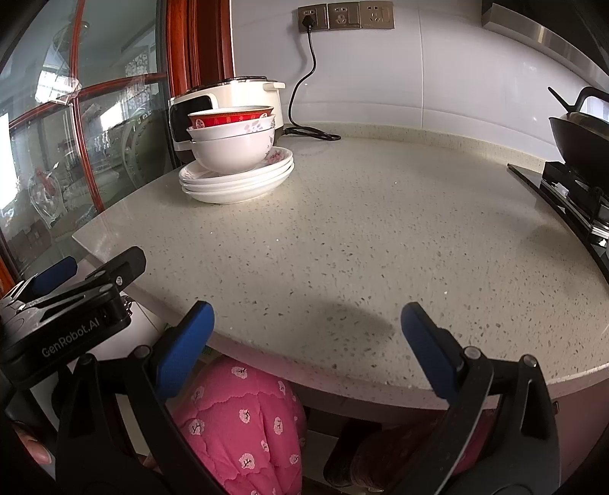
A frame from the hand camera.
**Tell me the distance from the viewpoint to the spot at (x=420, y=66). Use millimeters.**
383 mm

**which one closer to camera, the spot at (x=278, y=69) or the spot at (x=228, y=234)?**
the spot at (x=228, y=234)

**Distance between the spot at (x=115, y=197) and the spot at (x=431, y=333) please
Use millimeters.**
840 mm

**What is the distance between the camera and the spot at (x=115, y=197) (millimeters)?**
560 mm

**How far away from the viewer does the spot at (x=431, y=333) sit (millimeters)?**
79 mm

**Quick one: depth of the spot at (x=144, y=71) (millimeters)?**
387 mm

